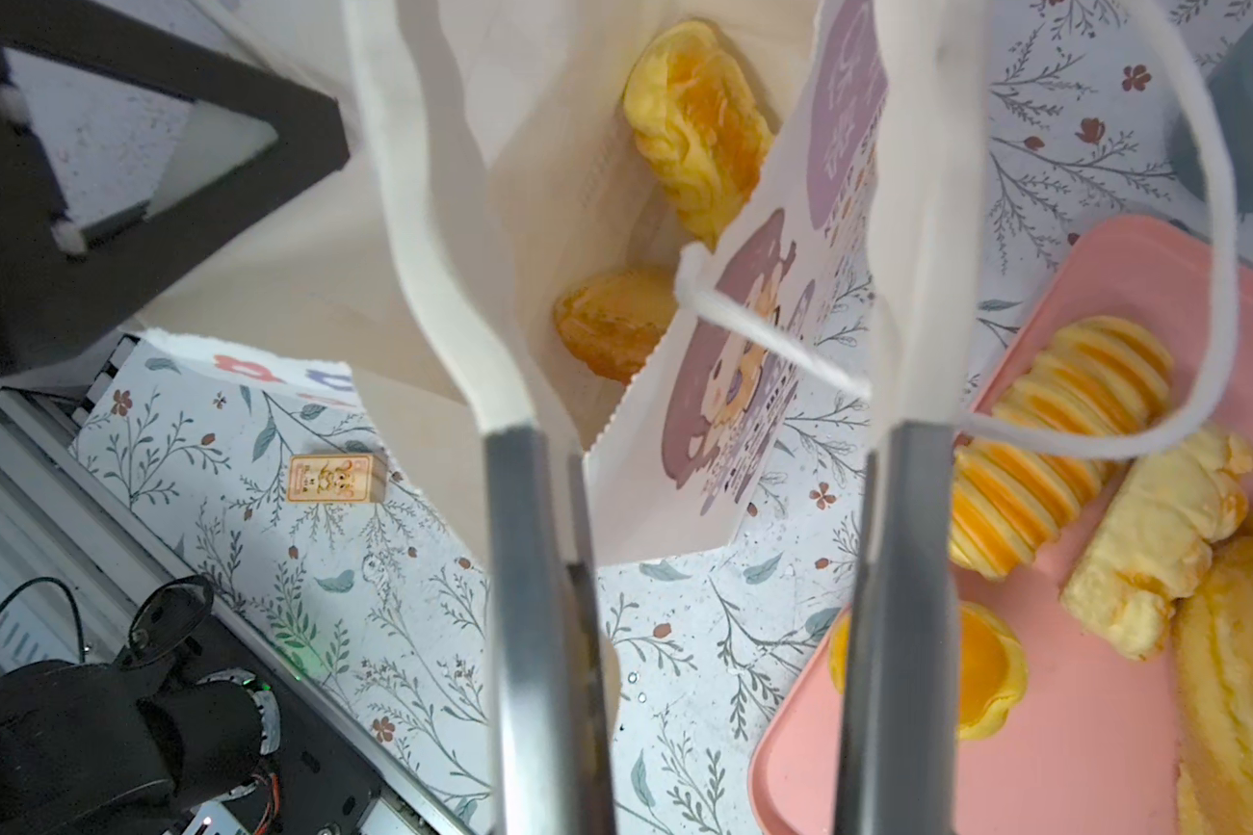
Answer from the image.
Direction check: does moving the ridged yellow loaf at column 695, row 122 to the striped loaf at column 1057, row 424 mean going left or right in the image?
right
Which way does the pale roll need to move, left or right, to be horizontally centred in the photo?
left
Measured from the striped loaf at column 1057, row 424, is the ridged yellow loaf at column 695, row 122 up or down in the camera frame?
up
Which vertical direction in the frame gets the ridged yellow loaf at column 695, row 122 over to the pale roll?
down
